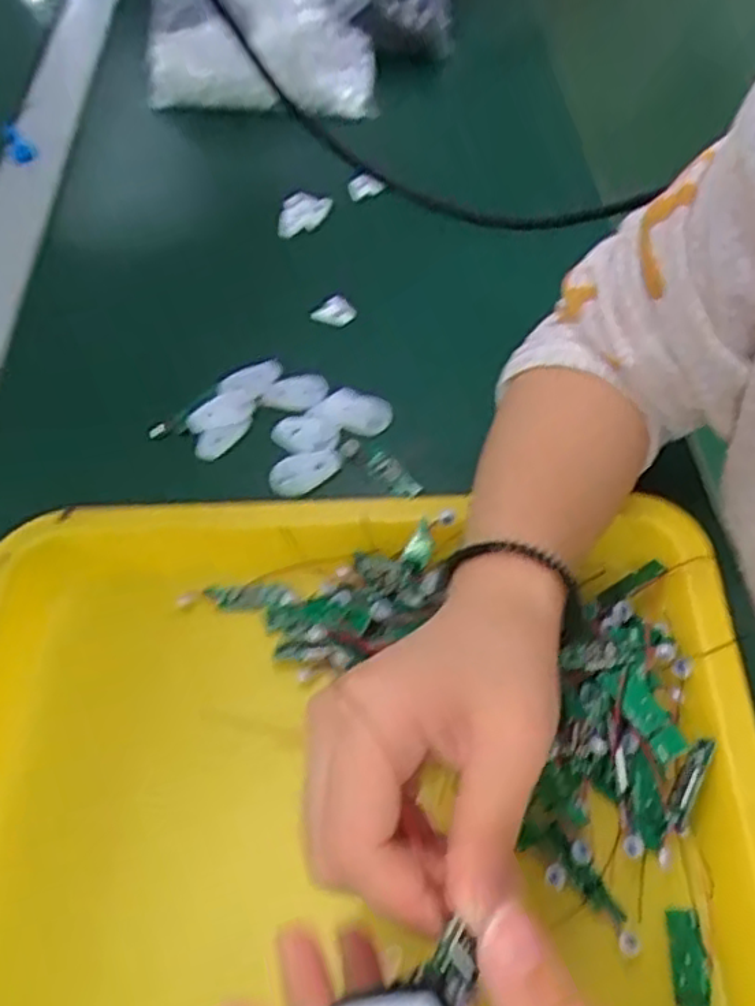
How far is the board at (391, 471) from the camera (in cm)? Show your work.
Endpoints: (371, 455), (417, 496)
Physical span ≈ 3.2 cm
Span in the image = √((417 − 371)² + (496 − 455)²) = 62 px
Focal length ≈ 800 px
Distance = focal length × physical span / span in the image = 800 × 3.2 / 62 = 41.3 cm
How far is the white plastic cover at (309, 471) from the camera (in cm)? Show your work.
Endpoints: (268, 482), (342, 465)
Physical span ≈ 4.0 cm
Span in the image = √((342 − 268)² + (482 − 465)²) = 76 px
Distance = focal length × physical span / span in the image = 800 × 4.0 / 76 = 42.1 cm
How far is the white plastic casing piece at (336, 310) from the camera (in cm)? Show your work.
Endpoints: (313, 322), (343, 297)
Physical span ≈ 2.4 cm
Span in the image = √((343 − 313)² + (322 − 297)²) = 39 px
Distance = focal length × physical span / span in the image = 800 × 2.4 / 39 = 49.2 cm
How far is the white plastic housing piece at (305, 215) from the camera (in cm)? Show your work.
Endpoints: (279, 214), (329, 214)
Physical span ≈ 3.5 cm
Span in the image = 329 − 279 = 50 px
Distance = focal length × physical span / span in the image = 800 × 3.5 / 50 = 56.0 cm
